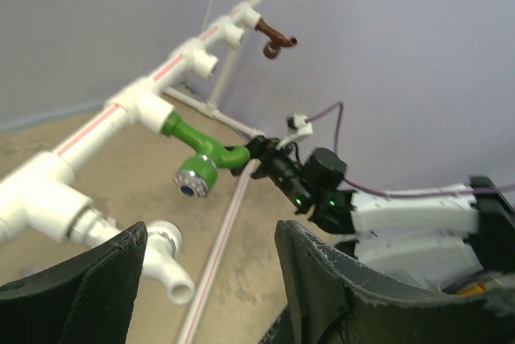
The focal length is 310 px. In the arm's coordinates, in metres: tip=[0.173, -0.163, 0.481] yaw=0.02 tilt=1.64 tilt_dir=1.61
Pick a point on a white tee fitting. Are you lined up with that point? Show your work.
White tee fitting: pixel (163, 269)
Where the gripper would land if it went straight down: (175, 306)
Offset right in the image: about -0.014 m
Offset up in the image: about 0.023 m
Image right, in the arm's axes = (cos(yaw), sin(yaw)) = (cos(0.02), sin(0.02)) = (1.000, 0.020)
Image up, in the arm's axes = (-sin(yaw), cos(yaw)) = (-0.020, 1.000)
Move = offset right * image right + offset up * image up = -0.014 * (1.000, 0.020) + 0.023 * (-0.020, 1.000) = (-0.014, 0.023) m
Goal = tip + move = (0.173, -0.163) + (-0.014, 0.023) = (0.159, -0.140) m
Length of the move = sqrt((-0.014)^2 + 0.023^2) = 0.027 m
Lined up (within 0.02 m)? 0.027 >= 0.02, so no
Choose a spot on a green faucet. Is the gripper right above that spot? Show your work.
Green faucet: pixel (197, 175)
Where the gripper would land if it went straight down: (175, 306)
Offset right in the image: about 0.002 m
Offset up in the image: about 0.123 m
Image right, in the arm's axes = (cos(yaw), sin(yaw)) = (cos(0.02), sin(0.02)) = (1.000, 0.020)
Image up, in the arm's axes = (-sin(yaw), cos(yaw)) = (-0.020, 1.000)
Move = offset right * image right + offset up * image up = 0.002 * (1.000, 0.020) + 0.123 * (-0.020, 1.000) = (0.000, 0.123) m
Goal = tip + move = (0.173, -0.163) + (0.000, 0.123) = (0.173, -0.040) m
Length of the move = sqrt(0.000^2 + 0.123^2) = 0.123 m
Lined up (within 0.02 m)? 0.123 >= 0.02, so no
